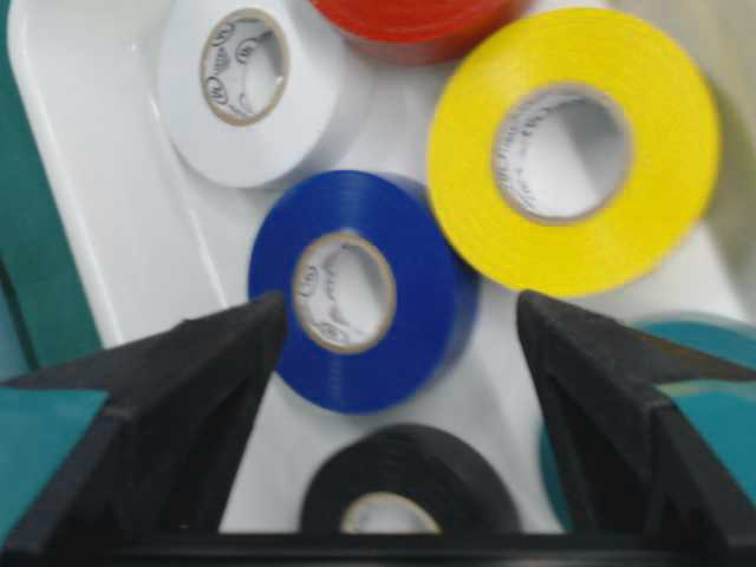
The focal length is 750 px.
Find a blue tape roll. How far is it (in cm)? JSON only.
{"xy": [345, 375], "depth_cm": 22.6}
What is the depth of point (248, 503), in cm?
26.1
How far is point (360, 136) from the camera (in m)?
0.235
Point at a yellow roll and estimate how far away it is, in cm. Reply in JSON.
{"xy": [560, 58], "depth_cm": 18.7}
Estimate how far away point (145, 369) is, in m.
0.111
